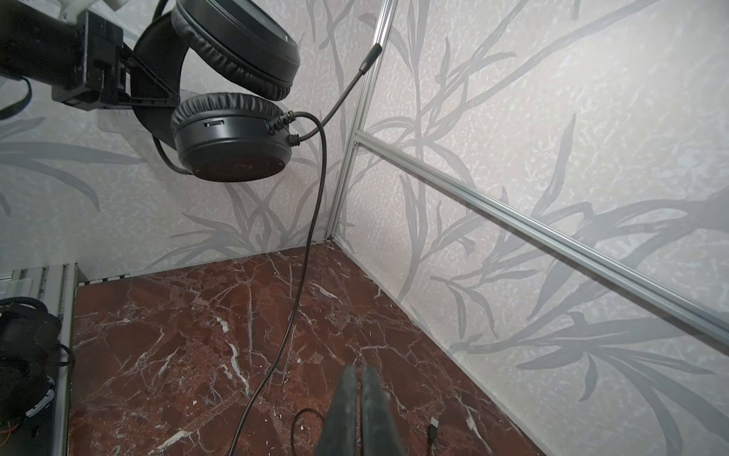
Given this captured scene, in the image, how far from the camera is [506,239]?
60.7 cm

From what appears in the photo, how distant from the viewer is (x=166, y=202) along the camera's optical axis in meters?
0.663

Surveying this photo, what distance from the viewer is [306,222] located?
994mm

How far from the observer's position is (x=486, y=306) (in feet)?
2.148

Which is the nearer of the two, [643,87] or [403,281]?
[643,87]

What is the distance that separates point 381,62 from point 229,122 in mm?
760

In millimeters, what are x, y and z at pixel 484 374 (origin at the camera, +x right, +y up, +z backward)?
(338, -355, -669)

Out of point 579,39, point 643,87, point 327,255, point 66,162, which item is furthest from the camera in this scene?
point 327,255

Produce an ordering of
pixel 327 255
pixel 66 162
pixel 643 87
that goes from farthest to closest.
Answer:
pixel 327 255, pixel 66 162, pixel 643 87

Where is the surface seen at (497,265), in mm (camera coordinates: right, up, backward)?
(349, -81, -625)

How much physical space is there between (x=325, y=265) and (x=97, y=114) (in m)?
0.642

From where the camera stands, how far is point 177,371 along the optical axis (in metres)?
0.477

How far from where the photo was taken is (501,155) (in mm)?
596

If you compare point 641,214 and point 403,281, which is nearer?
point 641,214

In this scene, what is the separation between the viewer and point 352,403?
0.074 meters

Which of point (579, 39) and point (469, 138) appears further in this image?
point (469, 138)

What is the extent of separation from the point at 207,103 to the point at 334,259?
744 mm

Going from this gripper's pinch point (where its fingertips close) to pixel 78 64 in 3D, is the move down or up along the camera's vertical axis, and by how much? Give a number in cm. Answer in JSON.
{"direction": "up", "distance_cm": 19.8}

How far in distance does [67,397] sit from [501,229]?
0.865 m

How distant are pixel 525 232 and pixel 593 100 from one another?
252mm

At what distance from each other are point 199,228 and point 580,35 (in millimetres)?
975

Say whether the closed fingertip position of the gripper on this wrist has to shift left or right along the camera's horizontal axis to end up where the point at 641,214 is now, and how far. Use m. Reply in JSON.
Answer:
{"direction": "right", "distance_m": 0.500}

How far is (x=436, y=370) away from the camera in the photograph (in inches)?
25.50

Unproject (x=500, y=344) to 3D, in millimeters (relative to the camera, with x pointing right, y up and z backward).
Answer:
(363, -267, -637)

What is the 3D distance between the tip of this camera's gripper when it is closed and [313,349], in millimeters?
553

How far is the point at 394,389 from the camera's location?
1.881ft

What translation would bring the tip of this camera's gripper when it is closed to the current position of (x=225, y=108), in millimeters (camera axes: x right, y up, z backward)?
(-103, 142, -112)
